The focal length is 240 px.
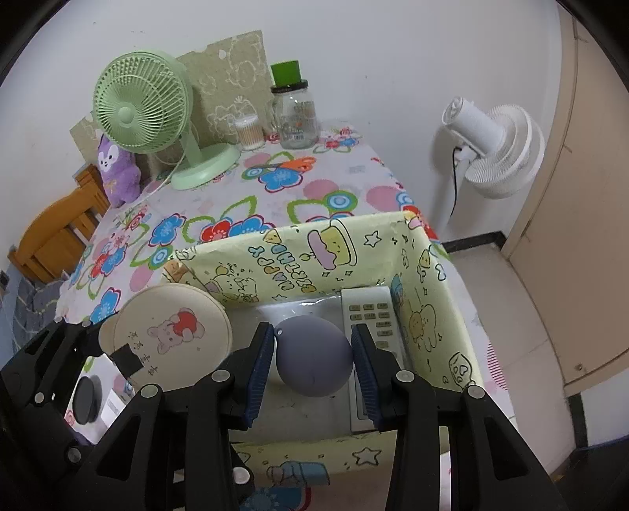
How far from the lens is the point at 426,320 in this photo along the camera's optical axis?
140 millimetres

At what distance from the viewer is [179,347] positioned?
0.356 ft

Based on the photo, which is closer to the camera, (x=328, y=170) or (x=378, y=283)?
(x=378, y=283)

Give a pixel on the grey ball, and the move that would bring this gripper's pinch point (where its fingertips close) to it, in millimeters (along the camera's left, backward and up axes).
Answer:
(314, 356), offset (0, 19, -5)

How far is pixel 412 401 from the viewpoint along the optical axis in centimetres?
6.3

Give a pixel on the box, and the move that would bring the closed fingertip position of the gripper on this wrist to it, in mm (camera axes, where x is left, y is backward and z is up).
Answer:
(428, 315), offset (-71, -7, 8)

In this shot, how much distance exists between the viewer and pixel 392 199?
319 mm

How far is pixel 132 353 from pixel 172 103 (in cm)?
37.5

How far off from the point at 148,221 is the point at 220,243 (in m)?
0.346

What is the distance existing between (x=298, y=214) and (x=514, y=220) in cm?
122.6

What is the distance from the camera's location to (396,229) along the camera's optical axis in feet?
0.554

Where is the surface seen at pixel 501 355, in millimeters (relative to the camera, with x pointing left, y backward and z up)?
(-815, -761, -371)

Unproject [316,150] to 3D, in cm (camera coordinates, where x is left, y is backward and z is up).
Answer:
(-0.7, -43.7, 23.4)

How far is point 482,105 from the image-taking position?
1.577 feet

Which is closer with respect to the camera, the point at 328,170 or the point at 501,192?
the point at 328,170

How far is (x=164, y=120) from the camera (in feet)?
0.946

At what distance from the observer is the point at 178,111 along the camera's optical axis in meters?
0.288

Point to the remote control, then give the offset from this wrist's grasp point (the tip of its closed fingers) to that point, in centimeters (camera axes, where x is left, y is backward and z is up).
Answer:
[384,335], offset (-5.6, -5.2, -1.6)

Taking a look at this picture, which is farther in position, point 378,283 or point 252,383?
point 378,283

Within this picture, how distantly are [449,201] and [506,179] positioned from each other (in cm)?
42.2
